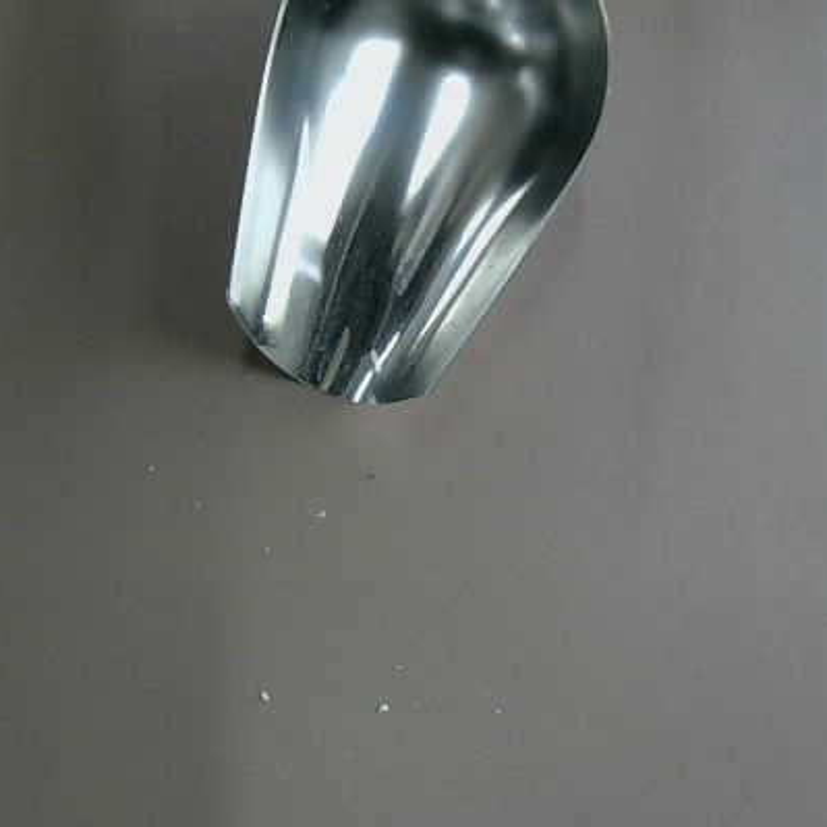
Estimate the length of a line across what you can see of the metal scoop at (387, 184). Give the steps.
Actual span ≈ 9.0 cm
Opposite edges: (246, 159), (550, 215)
Apparent span = sqrt((550 - 246)^2 + (215 - 159)^2) = 309 px
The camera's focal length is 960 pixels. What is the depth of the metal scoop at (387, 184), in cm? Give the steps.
Distance from the camera = focal length * actual span / apparent span = 960 * 9.0 / 309 = 28.0 cm
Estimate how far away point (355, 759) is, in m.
0.319
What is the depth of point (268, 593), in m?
0.316
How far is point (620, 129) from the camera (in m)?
0.317
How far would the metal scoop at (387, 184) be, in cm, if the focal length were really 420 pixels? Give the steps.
Distance from the camera = focal length * actual span / apparent span = 420 * 9.0 / 309 = 12.2 cm
